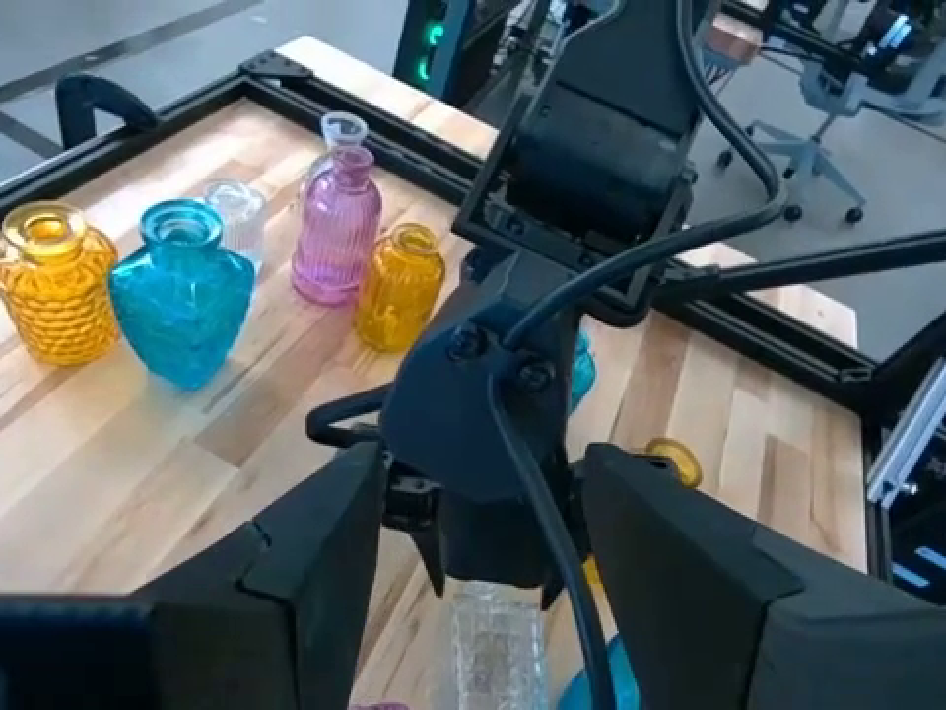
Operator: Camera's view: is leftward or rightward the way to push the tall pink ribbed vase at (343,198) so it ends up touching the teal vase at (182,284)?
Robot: leftward
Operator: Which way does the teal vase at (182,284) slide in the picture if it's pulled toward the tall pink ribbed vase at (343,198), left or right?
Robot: right
